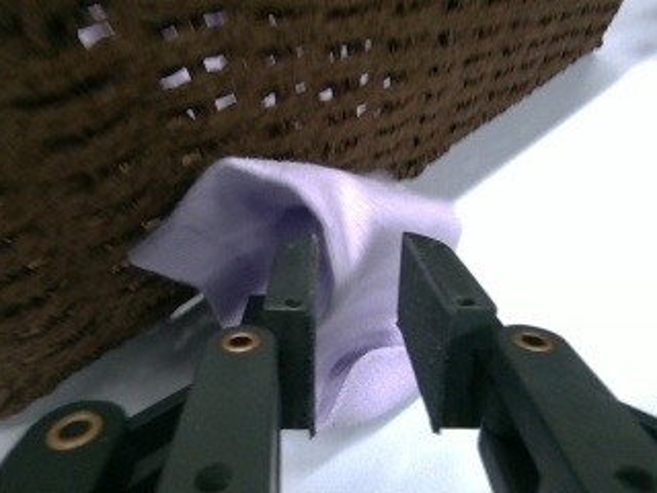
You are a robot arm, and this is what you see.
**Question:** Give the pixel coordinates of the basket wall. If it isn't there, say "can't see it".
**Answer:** x=31, y=155

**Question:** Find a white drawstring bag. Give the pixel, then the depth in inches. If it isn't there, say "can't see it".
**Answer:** can't see it

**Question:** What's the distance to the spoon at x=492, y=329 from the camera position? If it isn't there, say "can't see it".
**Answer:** can't see it

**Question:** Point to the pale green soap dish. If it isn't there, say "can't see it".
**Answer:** can't see it

